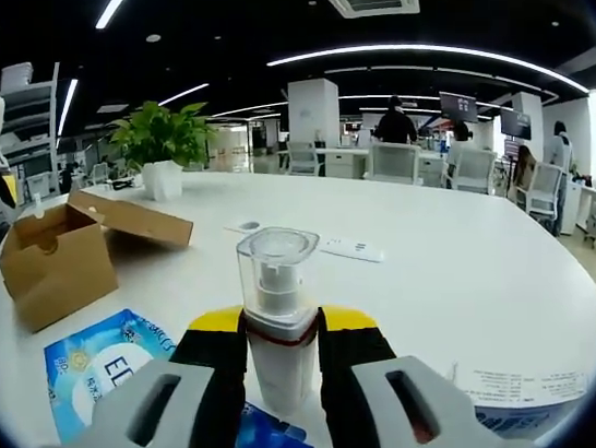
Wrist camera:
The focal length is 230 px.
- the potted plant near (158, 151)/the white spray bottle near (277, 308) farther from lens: The potted plant.
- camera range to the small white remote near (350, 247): 13.6 inches.
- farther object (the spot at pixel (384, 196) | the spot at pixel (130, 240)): The spot at pixel (384, 196).
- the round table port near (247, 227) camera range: 17.1 inches.
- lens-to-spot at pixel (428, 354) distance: 5.8 inches.
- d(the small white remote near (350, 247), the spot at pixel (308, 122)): 213.9 inches.
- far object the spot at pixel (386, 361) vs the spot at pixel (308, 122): The spot at pixel (308, 122).
